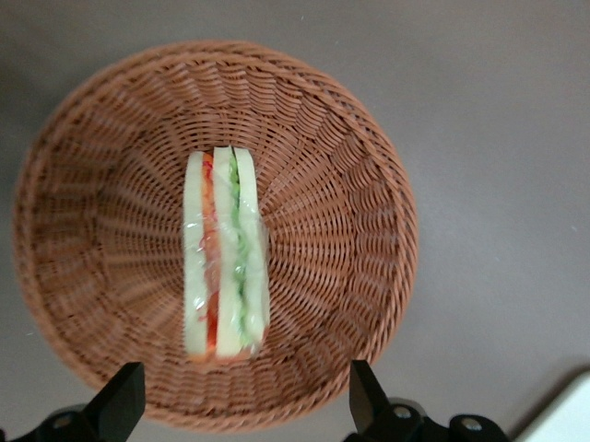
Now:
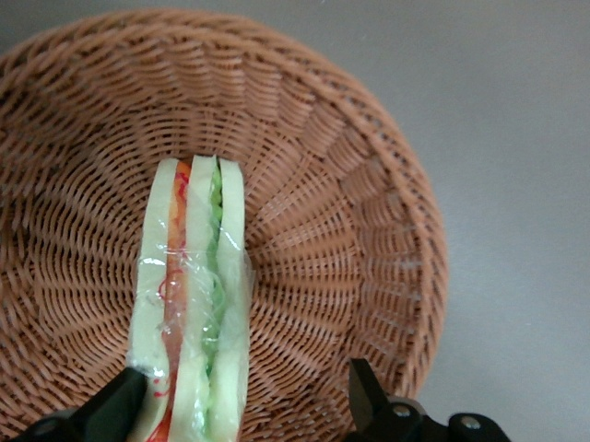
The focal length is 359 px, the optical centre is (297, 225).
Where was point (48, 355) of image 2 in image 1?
[118, 315]
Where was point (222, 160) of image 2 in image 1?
[236, 149]
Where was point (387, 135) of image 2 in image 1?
[359, 116]
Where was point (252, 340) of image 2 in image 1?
[274, 288]
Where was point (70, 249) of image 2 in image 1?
[128, 230]
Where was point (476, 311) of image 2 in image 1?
[452, 252]
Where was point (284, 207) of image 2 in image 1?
[288, 180]
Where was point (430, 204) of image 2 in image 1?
[397, 164]
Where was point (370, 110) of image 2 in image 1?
[343, 98]
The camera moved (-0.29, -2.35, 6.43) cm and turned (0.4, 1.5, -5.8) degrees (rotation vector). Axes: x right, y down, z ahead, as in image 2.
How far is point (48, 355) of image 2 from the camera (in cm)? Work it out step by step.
Match in image 1: (118, 315)
Lens distortion: small
With the camera's turn undone = (118, 315) rotated by (-0.4, -1.5, 5.8) degrees = (97, 300)
Disparity in y = 300 - 355 = -55 px
Pixels from centre = 300 - 225 = 75 px
Depth = (focal length × move down - pixels from centre × move ahead) / disparity = (359 × (-2.35) - 75 × 6.43) / (-55) = (-843.65 - 482.25) / (-55) = -1325.9 / (-55) = 24.1 cm
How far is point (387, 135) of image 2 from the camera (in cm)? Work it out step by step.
Match in image 1: (359, 116)
Lens distortion: small
With the camera's turn undone = (359, 116) rotated by (-0.4, -1.5, 5.8) degrees = (360, 126)
Disparity in x = 360 - 387 = -27 px
Pixels from centre = 360 - 297 = 63 px
Depth = (focal length × move right - pixels from centre × move ahead) / disparity = (359 × (-0.29) - 63 × 6.43) / (-27) = (-104.11 - 405.09) / (-27) = -509.2 / (-27) = 18.9 cm
